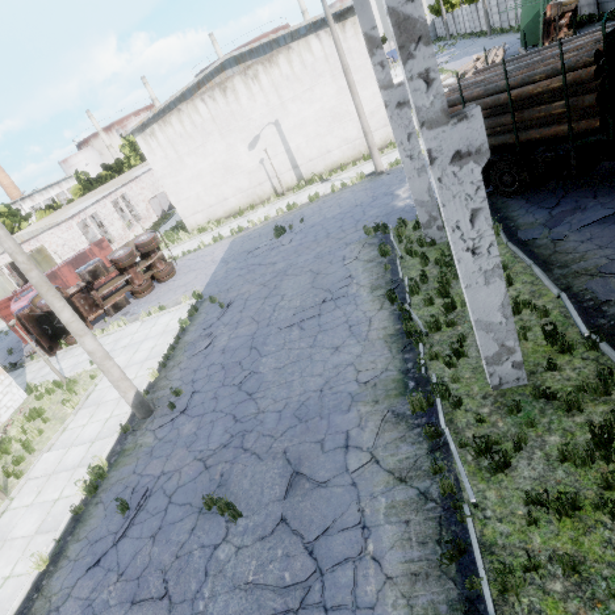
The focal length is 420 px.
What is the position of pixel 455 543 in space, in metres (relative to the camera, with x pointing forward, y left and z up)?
(5.67, -1.95, -3.16)

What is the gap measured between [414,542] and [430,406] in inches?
106

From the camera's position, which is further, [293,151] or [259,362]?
[293,151]

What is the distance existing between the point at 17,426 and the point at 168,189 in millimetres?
20435

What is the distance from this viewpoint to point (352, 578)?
6.07 meters

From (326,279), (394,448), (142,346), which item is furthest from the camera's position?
(142,346)

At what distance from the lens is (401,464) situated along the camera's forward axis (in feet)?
24.5

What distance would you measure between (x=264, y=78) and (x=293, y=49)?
2.33 metres

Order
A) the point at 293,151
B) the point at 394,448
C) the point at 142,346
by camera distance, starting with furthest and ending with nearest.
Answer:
the point at 293,151 → the point at 142,346 → the point at 394,448

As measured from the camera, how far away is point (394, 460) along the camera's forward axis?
759 cm

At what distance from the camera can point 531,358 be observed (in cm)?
840

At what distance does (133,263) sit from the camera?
22.9 metres

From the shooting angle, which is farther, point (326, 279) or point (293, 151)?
point (293, 151)

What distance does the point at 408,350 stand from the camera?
33.0ft

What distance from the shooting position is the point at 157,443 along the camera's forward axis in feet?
35.7

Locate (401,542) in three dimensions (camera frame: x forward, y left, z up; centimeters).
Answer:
(631, -139, -353)

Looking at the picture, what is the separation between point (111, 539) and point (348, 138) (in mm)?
26154

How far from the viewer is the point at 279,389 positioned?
35.3 feet

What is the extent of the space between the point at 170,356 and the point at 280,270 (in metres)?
5.88

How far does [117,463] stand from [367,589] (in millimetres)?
7756

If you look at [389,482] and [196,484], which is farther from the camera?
[196,484]

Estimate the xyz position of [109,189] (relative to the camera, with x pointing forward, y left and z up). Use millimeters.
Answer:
(41794, 20240, 11907)

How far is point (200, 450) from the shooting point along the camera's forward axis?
32.6 ft
